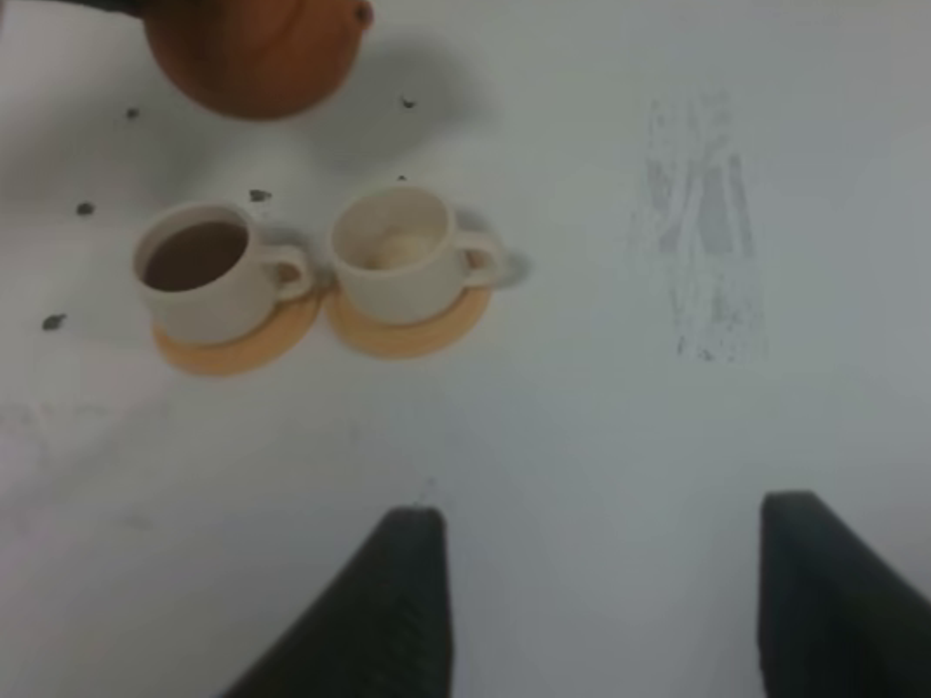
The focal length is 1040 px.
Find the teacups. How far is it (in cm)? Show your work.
Location: (200, 272)
Edges: (173, 208), (256, 326)
Size in pixels = √((256 - 173)² + (326 - 208)²) = 144 px
Physical size ≈ 4.6 cm
Depth = focal length · physical size / size in pixels = 1040 · 4.6 / 144 = 33.2 cm
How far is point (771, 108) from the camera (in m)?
0.375
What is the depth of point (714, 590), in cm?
25.3
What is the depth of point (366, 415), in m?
0.300
